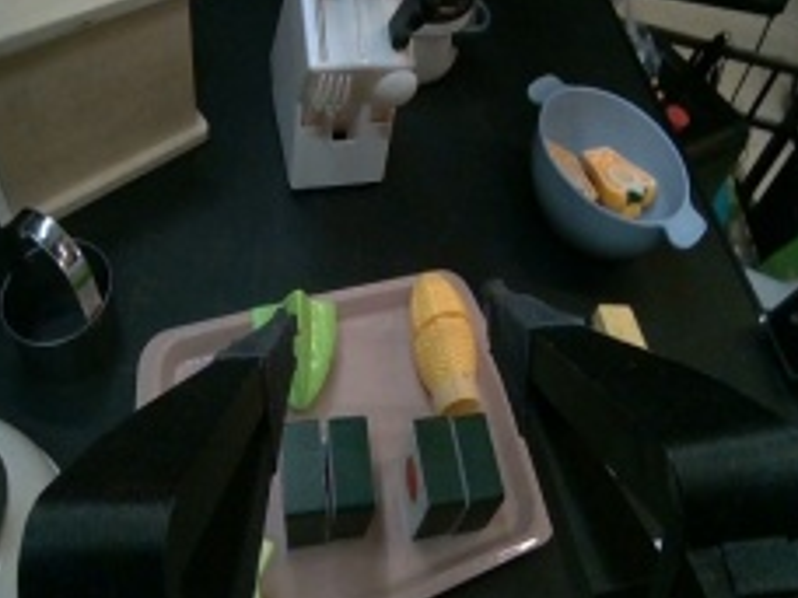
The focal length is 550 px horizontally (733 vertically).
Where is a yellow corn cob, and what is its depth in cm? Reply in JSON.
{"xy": [449, 344], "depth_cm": 31.7}
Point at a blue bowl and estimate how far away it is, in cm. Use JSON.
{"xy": [607, 169], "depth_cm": 43.3}
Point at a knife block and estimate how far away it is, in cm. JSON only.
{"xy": [355, 85], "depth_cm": 35.8}
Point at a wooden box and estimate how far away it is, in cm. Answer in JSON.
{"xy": [57, 15], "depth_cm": 30.5}
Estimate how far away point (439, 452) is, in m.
0.278
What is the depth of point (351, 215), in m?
0.401
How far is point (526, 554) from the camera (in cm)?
29.7
